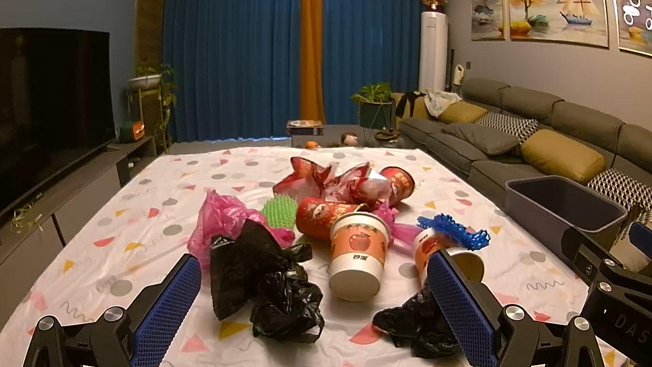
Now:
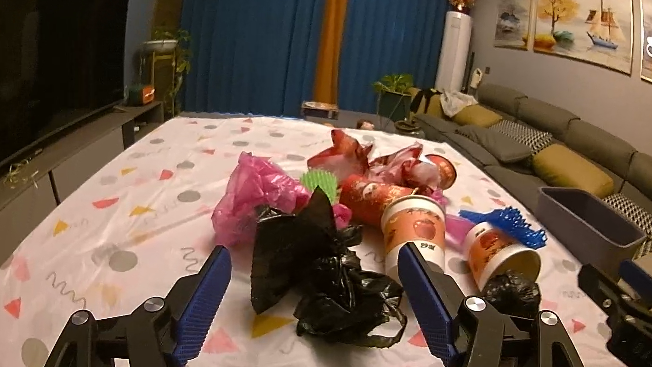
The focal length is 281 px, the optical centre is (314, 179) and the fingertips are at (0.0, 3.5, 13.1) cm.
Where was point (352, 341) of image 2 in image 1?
[295, 340]
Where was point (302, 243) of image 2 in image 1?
[250, 262]
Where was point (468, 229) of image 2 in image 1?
[415, 235]
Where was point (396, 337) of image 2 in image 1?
[319, 335]
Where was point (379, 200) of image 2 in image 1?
[326, 219]
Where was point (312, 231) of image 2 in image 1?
[256, 252]
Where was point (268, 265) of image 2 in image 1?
[220, 281]
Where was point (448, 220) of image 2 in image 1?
[397, 229]
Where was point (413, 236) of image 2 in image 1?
[348, 249]
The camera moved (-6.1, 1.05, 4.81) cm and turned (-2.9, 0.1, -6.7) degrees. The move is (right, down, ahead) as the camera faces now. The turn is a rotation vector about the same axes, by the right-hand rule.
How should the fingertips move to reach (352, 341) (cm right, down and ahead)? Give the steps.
In image 1: (295, 340)
Lens distortion: too large to triangulate
Depth ≈ 17.0 cm
Right of the camera ≈ 2.6 cm
Down from the camera ≈ 11.3 cm
Offset = (right, down, depth) − fingertips = (2.6, 11.3, 17.0) − (0.0, 3.5, 13.1) = (2.6, 7.8, 3.9) cm
Between the fingers? no
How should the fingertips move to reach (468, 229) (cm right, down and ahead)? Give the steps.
In image 1: (415, 235)
Lens distortion: too large to triangulate
Depth ≈ 29.9 cm
Right of the camera ≈ 18.7 cm
Down from the camera ≈ 6.1 cm
Offset = (right, down, depth) − fingertips = (18.7, 6.1, 29.9) − (0.0, 3.5, 13.1) = (18.7, 2.6, 16.8) cm
Between the fingers? no
